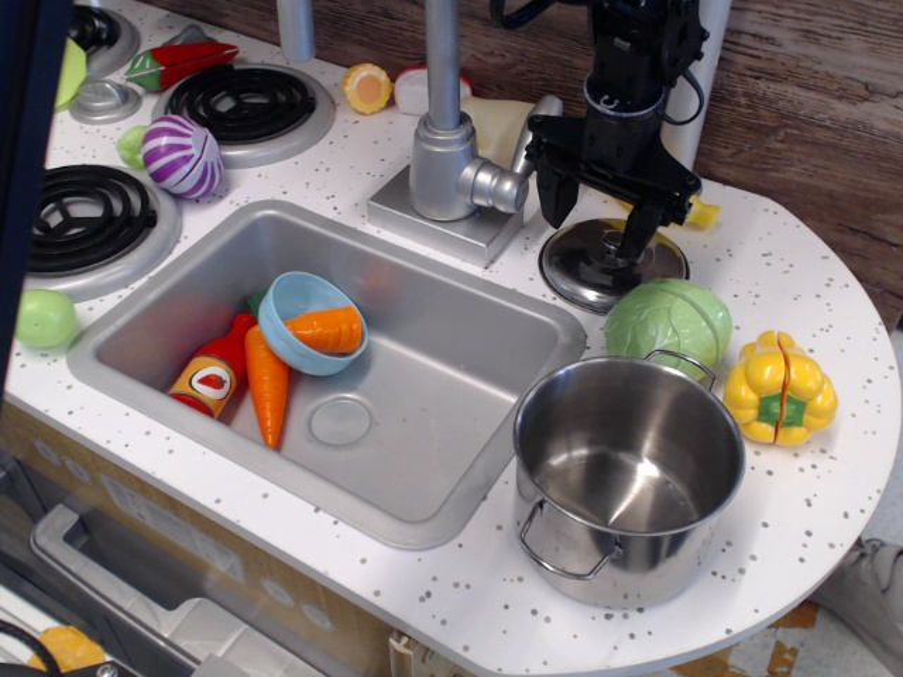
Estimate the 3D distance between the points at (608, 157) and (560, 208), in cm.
6.8
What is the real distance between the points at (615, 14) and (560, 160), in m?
0.097
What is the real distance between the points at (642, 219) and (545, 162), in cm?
6.4
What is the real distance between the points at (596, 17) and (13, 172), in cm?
32.1
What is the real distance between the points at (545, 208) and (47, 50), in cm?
39.3
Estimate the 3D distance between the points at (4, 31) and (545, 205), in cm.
39.9
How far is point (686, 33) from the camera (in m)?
0.396
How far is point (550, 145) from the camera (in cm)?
48.7
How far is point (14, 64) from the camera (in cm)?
13.9
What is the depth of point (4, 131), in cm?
14.2
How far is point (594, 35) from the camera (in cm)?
41.6
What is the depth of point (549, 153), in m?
0.489
